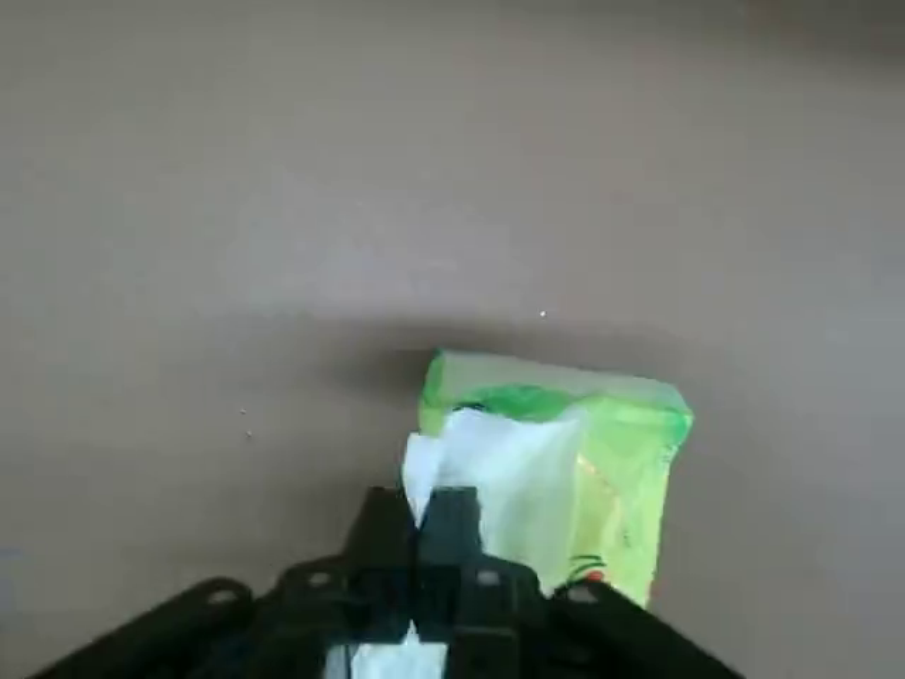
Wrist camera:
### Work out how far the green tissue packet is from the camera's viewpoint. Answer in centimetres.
18 cm.

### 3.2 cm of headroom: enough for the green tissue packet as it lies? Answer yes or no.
No.

